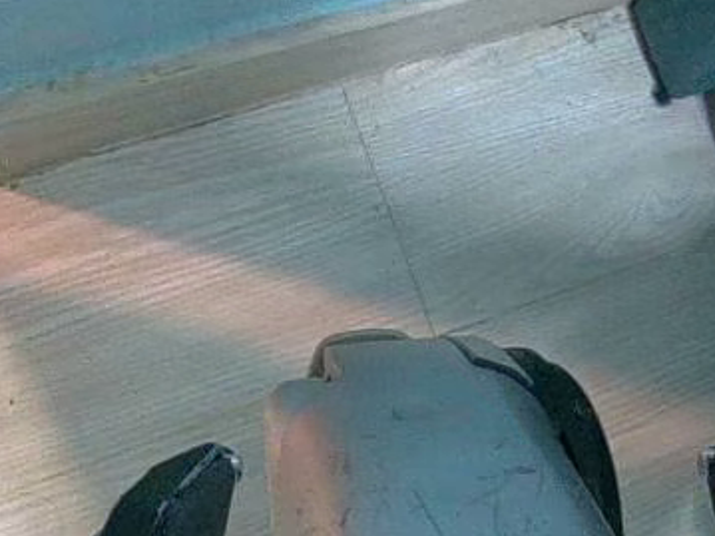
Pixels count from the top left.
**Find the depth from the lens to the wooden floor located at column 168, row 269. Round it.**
51 centimetres

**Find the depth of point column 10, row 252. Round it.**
50 centimetres

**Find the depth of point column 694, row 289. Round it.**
58 centimetres

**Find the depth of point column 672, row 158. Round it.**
61 centimetres

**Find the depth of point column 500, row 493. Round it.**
15 centimetres

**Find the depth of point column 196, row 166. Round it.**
53 centimetres

